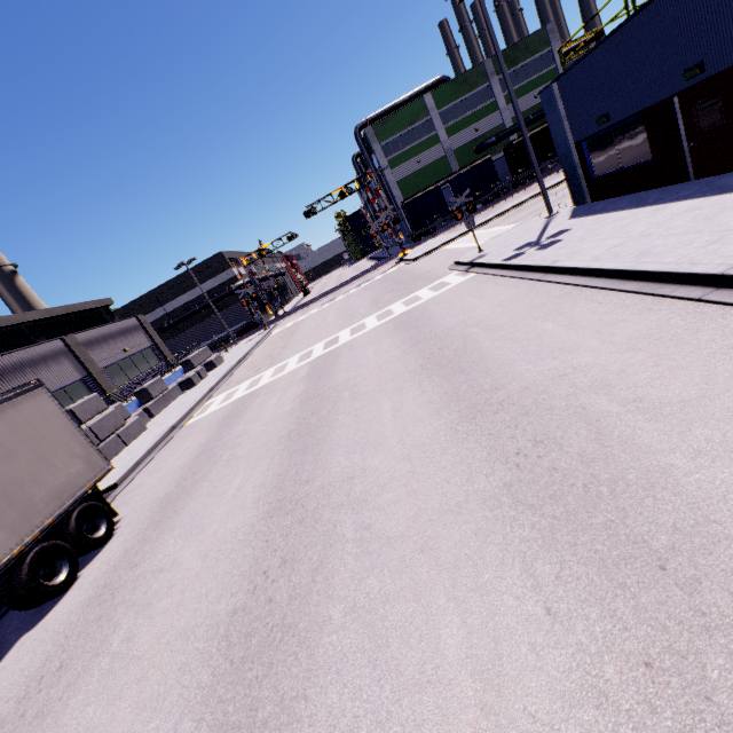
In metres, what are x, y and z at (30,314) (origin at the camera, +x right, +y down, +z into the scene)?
(-26.67, -4.13, 29.08)

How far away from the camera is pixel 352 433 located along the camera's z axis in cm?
755

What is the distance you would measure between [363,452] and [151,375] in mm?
26397

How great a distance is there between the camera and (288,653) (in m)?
3.74

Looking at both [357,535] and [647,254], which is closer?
[357,535]

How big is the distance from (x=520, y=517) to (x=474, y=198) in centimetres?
4648

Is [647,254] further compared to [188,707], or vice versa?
[647,254]

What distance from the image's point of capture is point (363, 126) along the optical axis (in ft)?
151

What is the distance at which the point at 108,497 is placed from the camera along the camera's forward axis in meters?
11.8

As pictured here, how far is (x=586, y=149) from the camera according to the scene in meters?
14.7

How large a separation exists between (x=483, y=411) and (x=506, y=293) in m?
6.19

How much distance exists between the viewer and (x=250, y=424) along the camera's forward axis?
11719 mm

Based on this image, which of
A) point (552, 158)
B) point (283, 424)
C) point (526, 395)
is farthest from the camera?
point (552, 158)

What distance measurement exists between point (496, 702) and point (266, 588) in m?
3.12

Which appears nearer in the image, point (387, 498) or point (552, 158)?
point (387, 498)

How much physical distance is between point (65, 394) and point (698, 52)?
94.9ft

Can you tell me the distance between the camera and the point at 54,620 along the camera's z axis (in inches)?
261

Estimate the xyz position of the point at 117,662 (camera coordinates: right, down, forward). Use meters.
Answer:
(-3.29, 3.91, 4.84)

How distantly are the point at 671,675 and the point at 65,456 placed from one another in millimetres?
11033

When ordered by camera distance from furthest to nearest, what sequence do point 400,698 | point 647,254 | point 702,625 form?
point 647,254 > point 400,698 > point 702,625

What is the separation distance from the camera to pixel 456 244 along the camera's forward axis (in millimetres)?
27906

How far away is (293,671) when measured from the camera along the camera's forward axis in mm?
3535

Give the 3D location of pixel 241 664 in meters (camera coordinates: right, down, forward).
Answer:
(-1.33, 3.17, 3.89)
